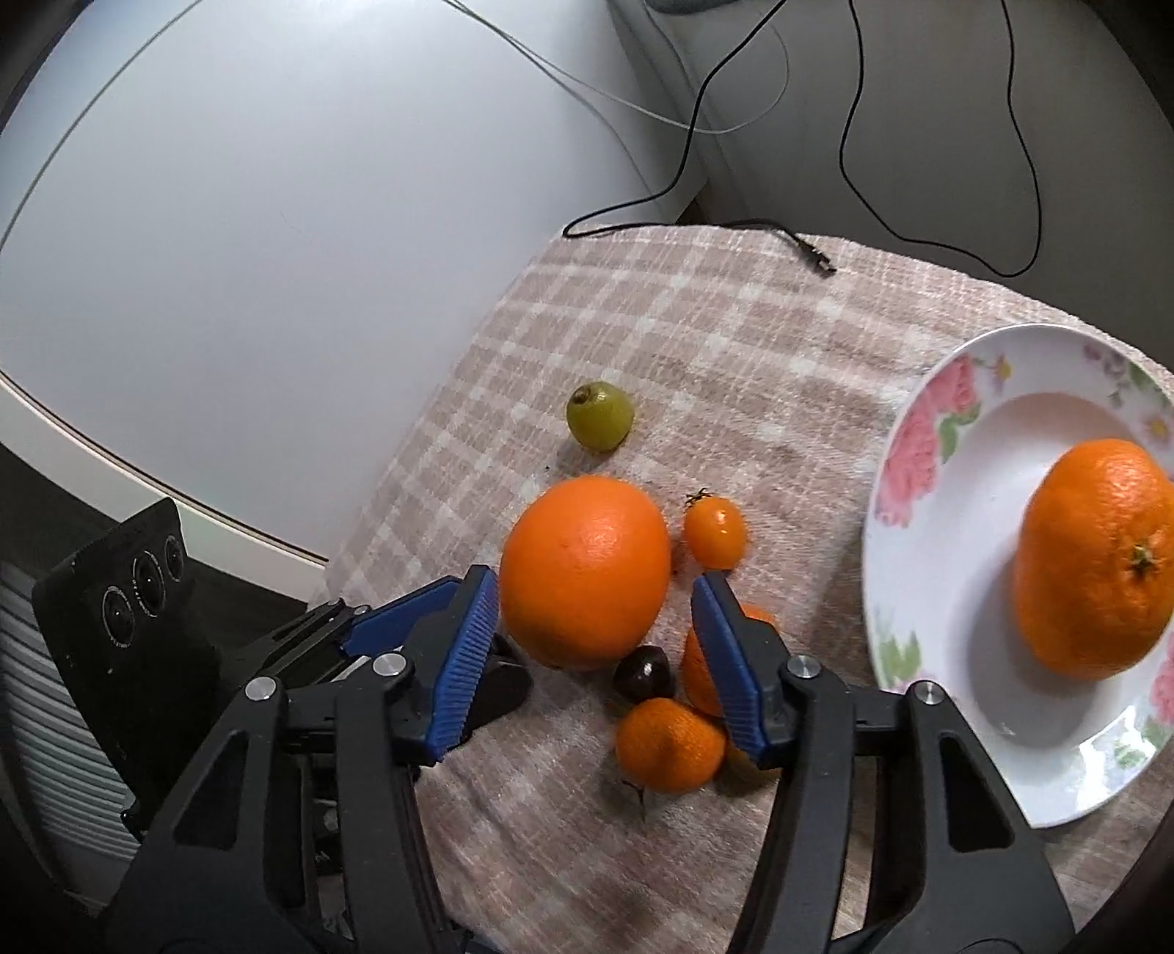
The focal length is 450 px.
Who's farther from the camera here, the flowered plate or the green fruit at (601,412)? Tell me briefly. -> I'd go with the green fruit.
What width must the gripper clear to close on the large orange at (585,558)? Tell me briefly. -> Probably around 6.1 cm.
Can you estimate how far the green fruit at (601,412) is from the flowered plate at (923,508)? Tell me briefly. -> Just about 14.8 cm.
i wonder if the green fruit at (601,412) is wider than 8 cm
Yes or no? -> no
